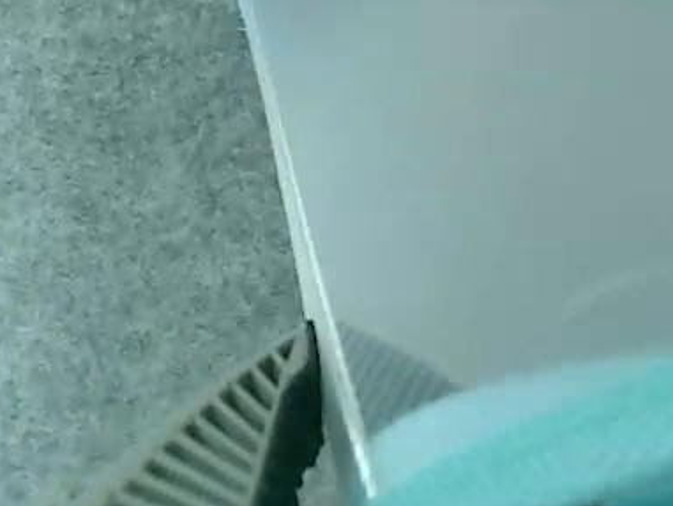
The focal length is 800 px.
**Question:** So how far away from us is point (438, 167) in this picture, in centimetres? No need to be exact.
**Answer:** Looks like 16 cm.

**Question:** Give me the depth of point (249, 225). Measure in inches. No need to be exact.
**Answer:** 9 in, roughly.

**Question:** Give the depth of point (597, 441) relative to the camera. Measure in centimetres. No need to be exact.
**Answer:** Looks like 8 cm.

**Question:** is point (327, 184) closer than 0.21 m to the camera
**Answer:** Yes

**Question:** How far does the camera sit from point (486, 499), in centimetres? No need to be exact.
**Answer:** 8 cm or so.

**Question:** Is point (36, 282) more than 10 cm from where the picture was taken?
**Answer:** Yes

